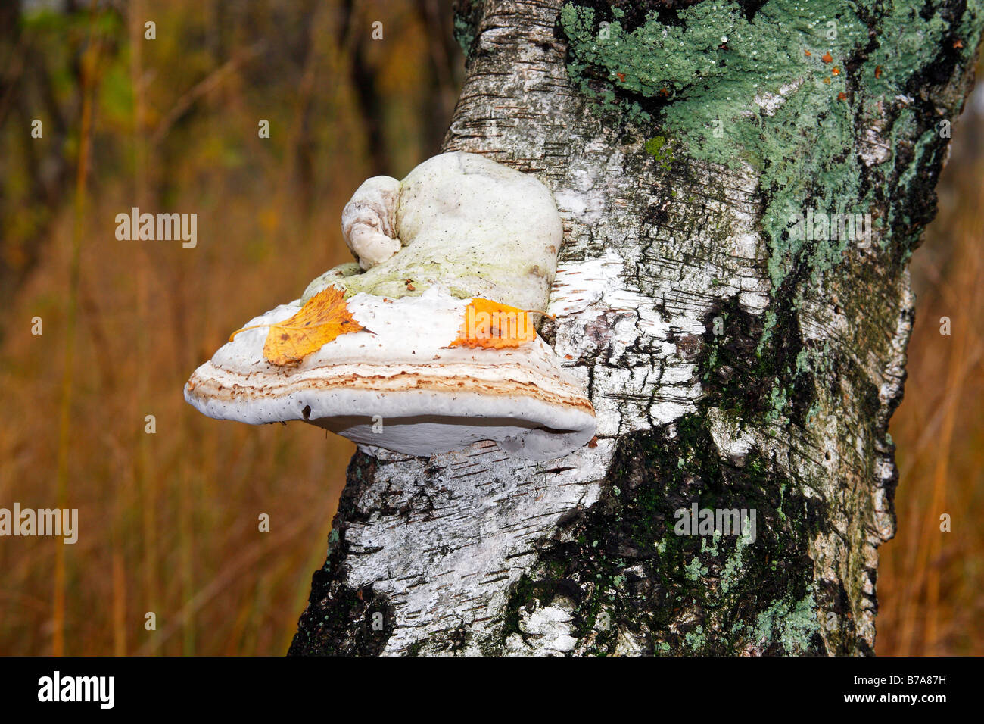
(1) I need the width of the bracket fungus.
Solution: 0.154 m
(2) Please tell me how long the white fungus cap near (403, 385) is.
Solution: 0.149 m
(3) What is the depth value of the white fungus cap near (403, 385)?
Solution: 0.331 m
